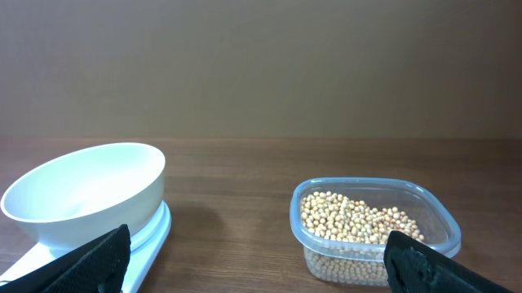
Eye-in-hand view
the round white bowl located at (93,191) lateral offset from jaws: Left: 0.233 m.
measured fingertip distance to the scale located at (148,240): 0.266 m.
end effector advance needed to reach the round white bowl located at (93,191): 0.235 m.
